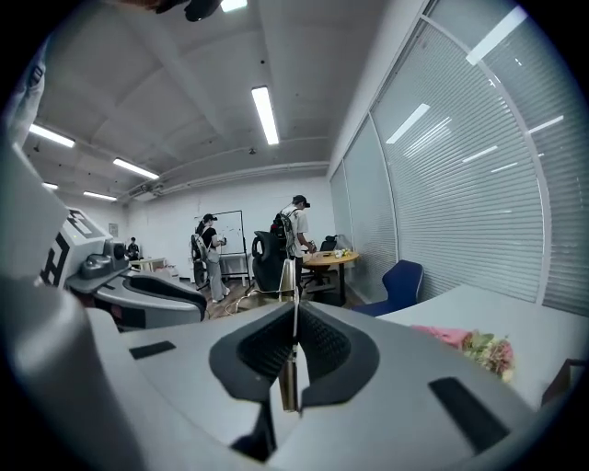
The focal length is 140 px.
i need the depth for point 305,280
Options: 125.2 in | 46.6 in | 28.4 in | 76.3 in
125.2 in
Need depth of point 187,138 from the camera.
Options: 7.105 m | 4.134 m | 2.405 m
2.405 m
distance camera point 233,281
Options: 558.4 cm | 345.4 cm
345.4 cm
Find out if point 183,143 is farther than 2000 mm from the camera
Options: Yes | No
Yes
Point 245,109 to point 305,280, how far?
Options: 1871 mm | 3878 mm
3878 mm
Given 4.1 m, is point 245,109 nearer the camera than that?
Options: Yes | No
Yes
